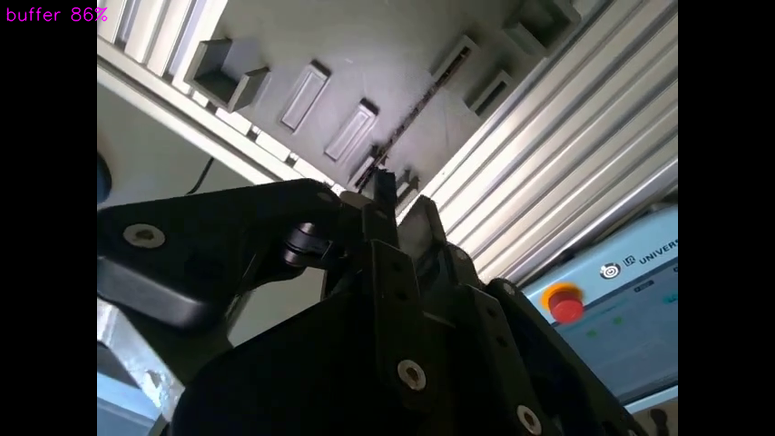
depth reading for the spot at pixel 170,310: 6.3 cm
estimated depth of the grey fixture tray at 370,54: 27.1 cm
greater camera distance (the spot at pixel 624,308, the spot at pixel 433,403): the spot at pixel 624,308
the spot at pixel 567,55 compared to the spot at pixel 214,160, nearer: the spot at pixel 567,55
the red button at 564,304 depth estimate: 32.1 cm
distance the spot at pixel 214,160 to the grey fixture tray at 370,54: 17.8 cm
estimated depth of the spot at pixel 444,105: 28.6 cm
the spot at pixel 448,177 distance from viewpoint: 32.4 cm
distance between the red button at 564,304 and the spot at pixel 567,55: 20.9 cm
